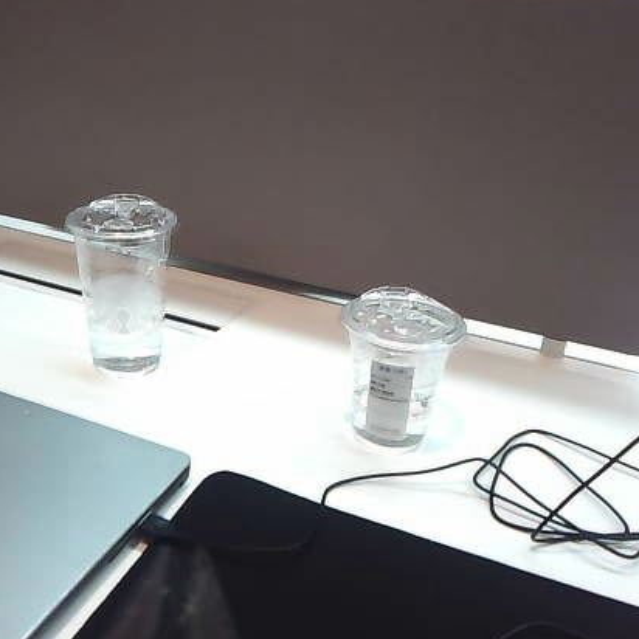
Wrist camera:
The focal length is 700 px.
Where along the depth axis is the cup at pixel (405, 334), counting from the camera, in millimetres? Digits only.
517

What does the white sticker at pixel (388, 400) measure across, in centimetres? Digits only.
3.2

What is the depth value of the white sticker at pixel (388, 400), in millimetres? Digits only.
533

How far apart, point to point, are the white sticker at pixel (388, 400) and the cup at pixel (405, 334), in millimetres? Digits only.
55

